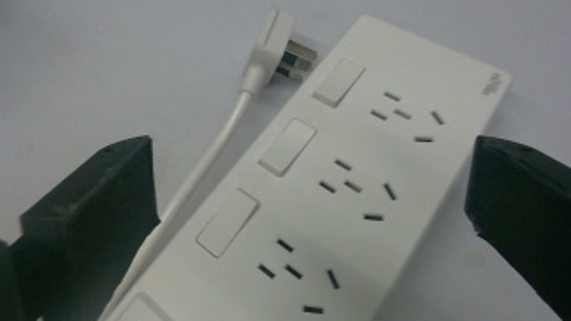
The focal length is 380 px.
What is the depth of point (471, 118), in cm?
17.5
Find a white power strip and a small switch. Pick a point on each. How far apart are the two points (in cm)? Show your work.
White power strip: at (276, 269), depth ≈ 15.4 cm
Small switch: at (334, 88), depth ≈ 19.2 cm
Gap across the image ≈ 8.2 cm
Depth gap = 19.2 − 15.4 = 3.8 cm
Distance = √(gap across the image² + depth gap²) = √(8.2² + 3.8²) = 9.0 cm
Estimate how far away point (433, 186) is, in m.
0.162
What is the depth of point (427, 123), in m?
0.177
